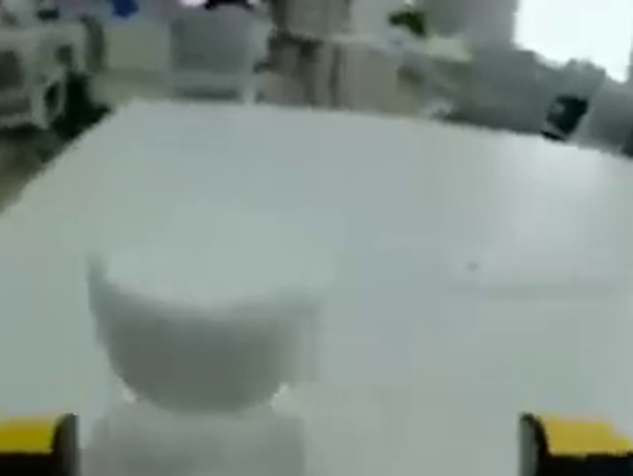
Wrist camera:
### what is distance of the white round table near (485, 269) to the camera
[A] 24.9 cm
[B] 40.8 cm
[B]

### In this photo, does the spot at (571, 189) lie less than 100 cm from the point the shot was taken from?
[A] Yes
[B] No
[A]

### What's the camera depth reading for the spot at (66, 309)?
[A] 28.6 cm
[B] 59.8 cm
[A]

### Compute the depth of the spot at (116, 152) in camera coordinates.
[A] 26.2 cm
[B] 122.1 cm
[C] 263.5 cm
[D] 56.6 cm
[D]

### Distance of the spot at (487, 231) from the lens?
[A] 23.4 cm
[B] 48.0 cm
[B]

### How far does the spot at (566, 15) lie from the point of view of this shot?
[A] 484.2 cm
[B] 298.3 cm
[B]

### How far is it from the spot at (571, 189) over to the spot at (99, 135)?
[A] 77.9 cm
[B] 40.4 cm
[A]

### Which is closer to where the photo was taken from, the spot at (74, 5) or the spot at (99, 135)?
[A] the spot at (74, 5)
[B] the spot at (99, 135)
[B]

